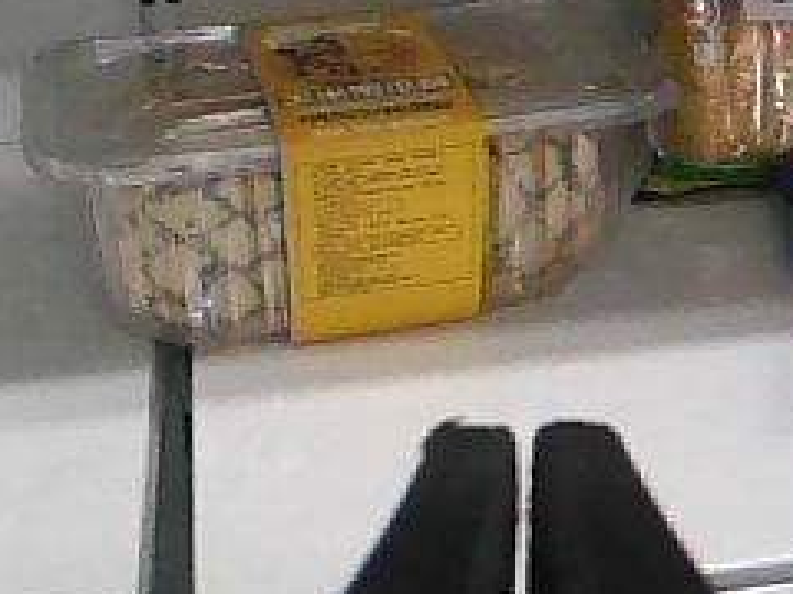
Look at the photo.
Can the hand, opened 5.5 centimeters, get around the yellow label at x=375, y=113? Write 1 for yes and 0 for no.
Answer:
0
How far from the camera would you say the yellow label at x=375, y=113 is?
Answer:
I'd say 59.4 centimeters.
